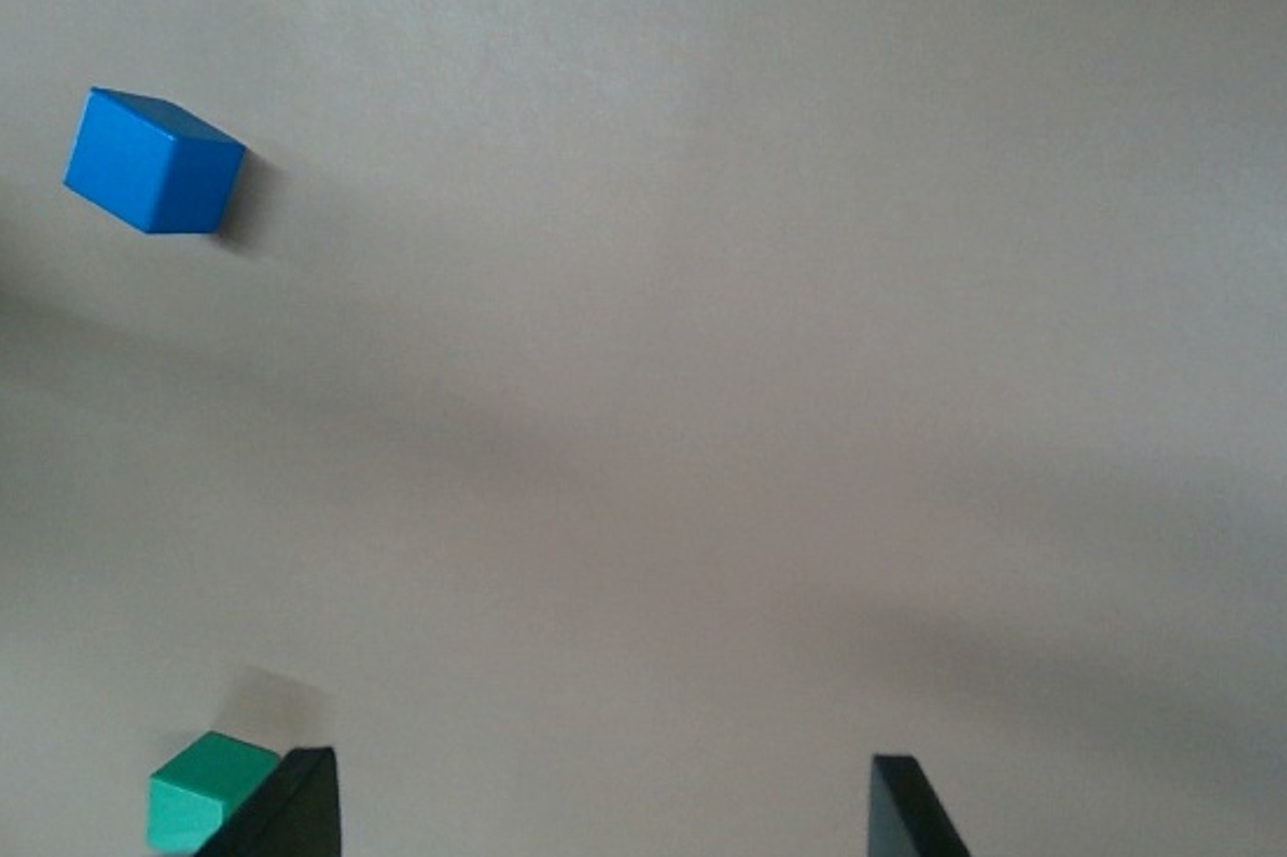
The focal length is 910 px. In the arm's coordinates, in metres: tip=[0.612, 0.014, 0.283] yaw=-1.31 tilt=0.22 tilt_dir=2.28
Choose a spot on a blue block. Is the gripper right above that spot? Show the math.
Blue block: pixel (145, 162)
Going straight down, the gripper lands at: (764, 446)
Error right in the image ≈ -0.282 m
Error up in the image ≈ 0.137 m
Image right, in the arm's axes = (cos(yaw), sin(yaw)) = (cos(-1.31), sin(-1.31)) = (0.258, -0.966)
Image up, in the arm's axes = (-sin(yaw), cos(yaw)) = (0.966, 0.258)
Move = error right × image right + error up × image up = -0.282 × (0.258, -0.966) + 0.137 × (0.966, 0.258) = (0.060, 0.308) m
Goal = tip + move = (0.612, 0.014) + (0.060, 0.308) = (0.672, 0.322) m
Length of the move = √(0.060² + 0.308²) = 0.314 m
Lined up (within 0.02 m)? 0.314 ≥ 0.02, so no
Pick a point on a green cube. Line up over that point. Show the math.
Green cube: pixel (209, 781)
Going straight down, the gripper lands at: (764, 446)
Error right in the image ≈ -0.310 m
Error up in the image ≈ -0.197 m
Image right, in the arm's axes = (cos(yaw), sin(yaw)) = (cos(-1.31), sin(-1.31)) = (0.258, -0.966)
Image up, in the arm's axes = (-sin(yaw), cos(yaw)) = (0.966, 0.258)
Move = error right × image right + error up × image up = -0.310 × (0.258, -0.966) + (-0.197) × (0.966, 0.258) = (-0.270, 0.249) m
Goal = tip + move = (0.612, 0.014) + (-0.270, 0.249) = (0.342, 0.263) m
Length of the move = √((-0.270)² + 0.249²) = 0.367 m
Lined up to begin with (within 0.02 m)? 0.367 ≥ 0.02, so no
